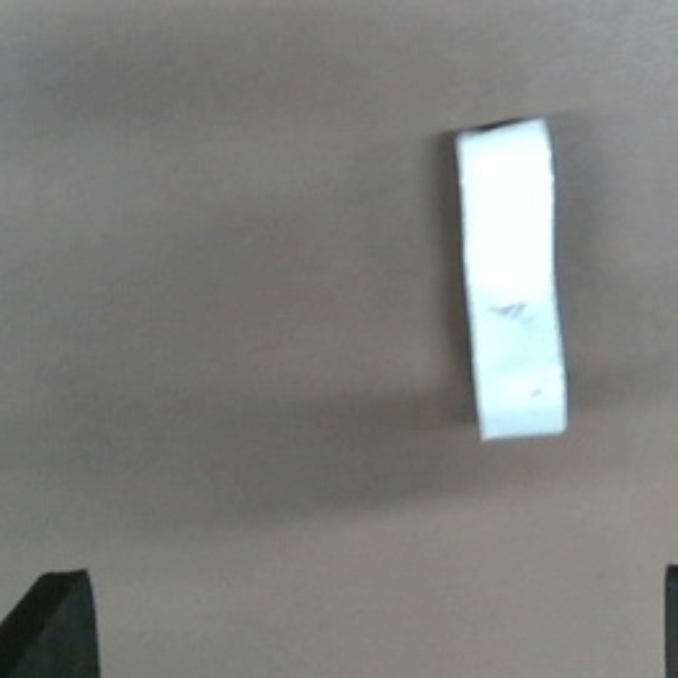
How long would the white strip be if I held it up to a ruler?
0.069 m.
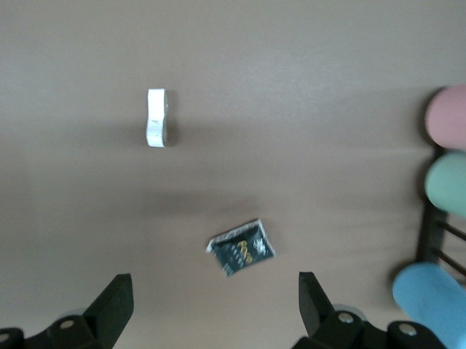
How long would the tape roll at (156, 131) be if I held it up to a ruler?
0.071 m.
